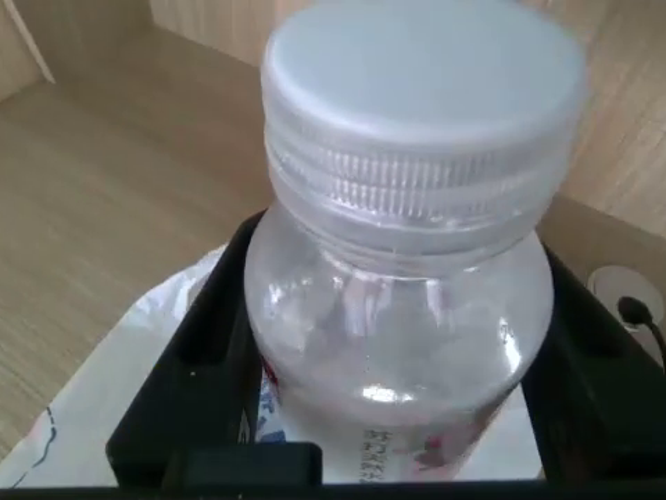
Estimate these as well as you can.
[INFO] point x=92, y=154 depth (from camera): 40.7 centimetres
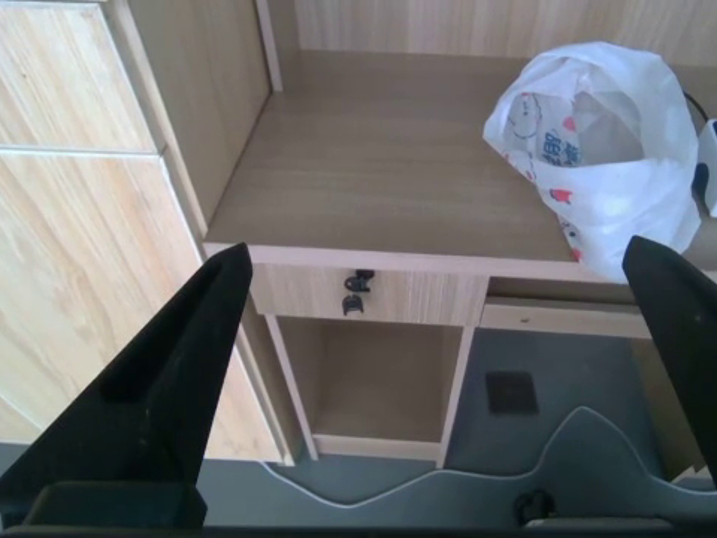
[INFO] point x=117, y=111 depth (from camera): 42.7 centimetres
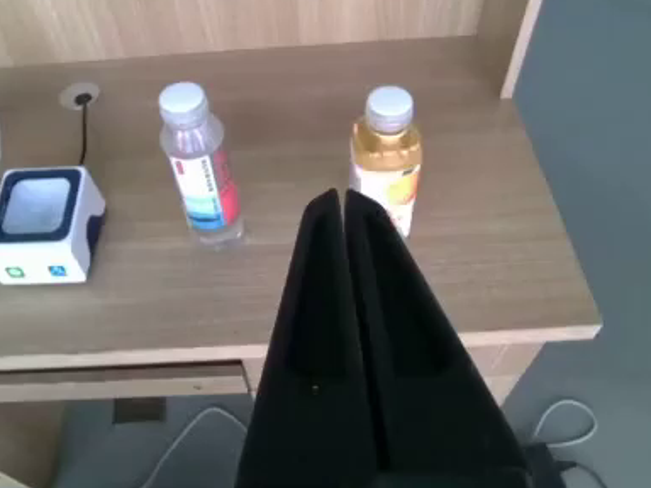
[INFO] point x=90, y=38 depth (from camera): 73.5 centimetres
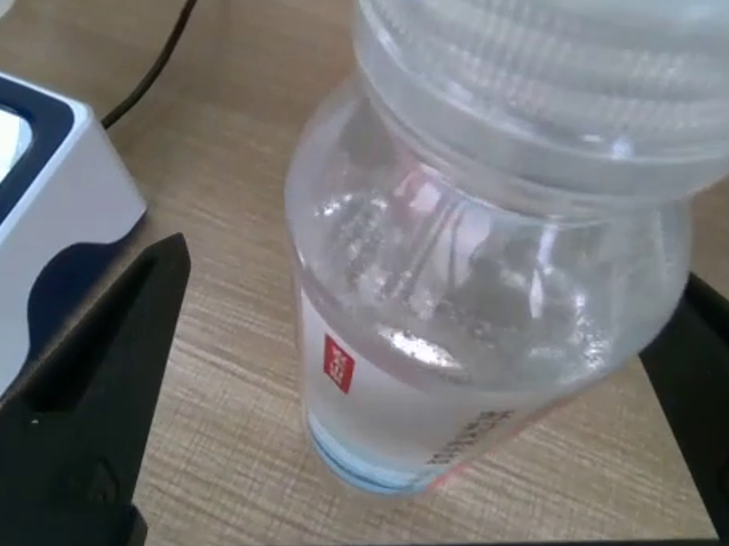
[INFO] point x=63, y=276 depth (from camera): 19.7 centimetres
